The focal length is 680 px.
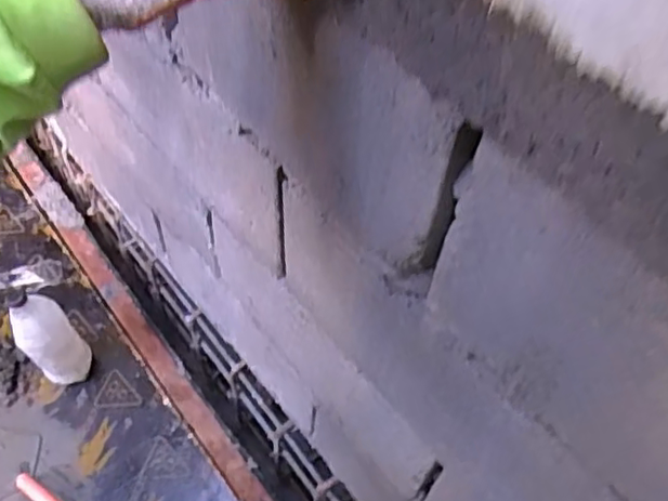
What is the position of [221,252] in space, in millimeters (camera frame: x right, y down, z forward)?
(-150, 3, 891)

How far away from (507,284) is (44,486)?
1040 millimetres

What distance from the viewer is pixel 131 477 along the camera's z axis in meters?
1.17

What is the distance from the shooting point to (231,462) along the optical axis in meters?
1.20

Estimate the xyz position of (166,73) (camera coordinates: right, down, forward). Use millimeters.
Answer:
(-170, -180, 676)

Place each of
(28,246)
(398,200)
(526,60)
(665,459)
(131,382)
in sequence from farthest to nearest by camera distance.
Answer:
(28,246)
(131,382)
(398,200)
(665,459)
(526,60)

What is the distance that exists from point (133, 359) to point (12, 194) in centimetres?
52.2

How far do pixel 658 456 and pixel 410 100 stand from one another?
9.21 inches

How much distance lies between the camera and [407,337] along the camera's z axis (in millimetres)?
555

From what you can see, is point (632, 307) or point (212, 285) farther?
point (212, 285)

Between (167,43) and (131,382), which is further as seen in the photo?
(131,382)

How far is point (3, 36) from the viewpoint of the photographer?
28.4 centimetres

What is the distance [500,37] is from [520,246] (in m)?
0.14

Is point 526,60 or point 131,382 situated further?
point 131,382

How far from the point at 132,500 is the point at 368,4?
1058 millimetres

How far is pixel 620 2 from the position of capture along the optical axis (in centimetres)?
14.5

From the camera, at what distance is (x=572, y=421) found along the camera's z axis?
428mm

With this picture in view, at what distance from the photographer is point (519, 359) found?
438mm

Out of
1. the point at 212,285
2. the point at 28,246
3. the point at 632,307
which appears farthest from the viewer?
the point at 28,246

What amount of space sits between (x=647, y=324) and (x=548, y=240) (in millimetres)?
61

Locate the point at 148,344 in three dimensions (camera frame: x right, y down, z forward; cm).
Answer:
(-36.5, 18.6, 131.2)

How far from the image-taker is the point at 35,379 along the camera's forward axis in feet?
4.14

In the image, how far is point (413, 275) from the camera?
51.3cm
